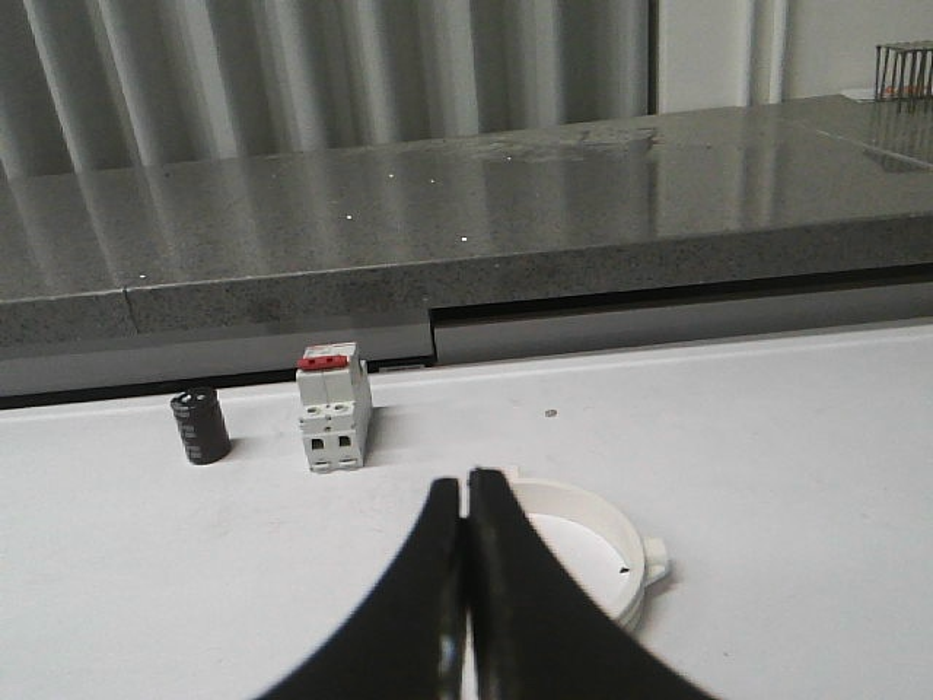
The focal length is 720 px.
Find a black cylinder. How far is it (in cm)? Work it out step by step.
Pixel: (196, 407)
Edge pixels: (191, 390), (213, 461)
Size in pixels = sqrt((213 - 191)**2 + (461 - 390)**2) = 74 px
Actual size ~ 5.2 cm
Distance = focal length * actual size / size in pixels = 720 * 5.2 / 74 = 50.6 cm
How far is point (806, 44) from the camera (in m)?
1.045
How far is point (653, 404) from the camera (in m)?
0.513
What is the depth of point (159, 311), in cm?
55.5
